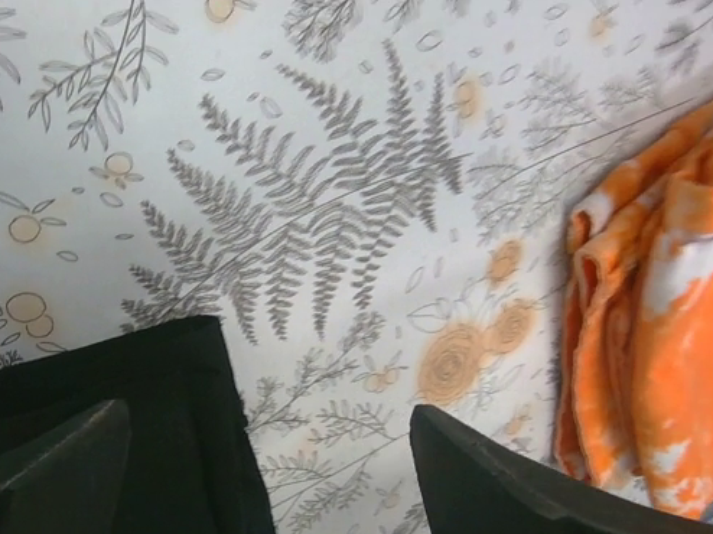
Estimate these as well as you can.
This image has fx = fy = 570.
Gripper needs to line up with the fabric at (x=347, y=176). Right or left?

right

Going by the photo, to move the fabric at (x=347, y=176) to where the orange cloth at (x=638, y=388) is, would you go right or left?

right

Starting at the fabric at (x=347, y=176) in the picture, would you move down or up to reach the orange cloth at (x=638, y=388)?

down

